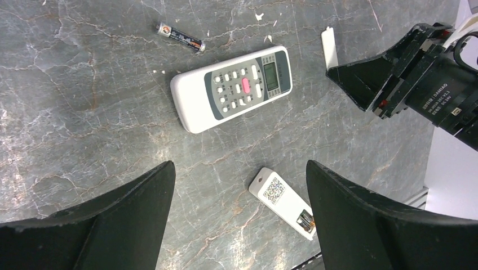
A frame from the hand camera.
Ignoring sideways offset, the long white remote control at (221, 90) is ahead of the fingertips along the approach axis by 3.7 inches.
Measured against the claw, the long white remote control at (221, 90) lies left.
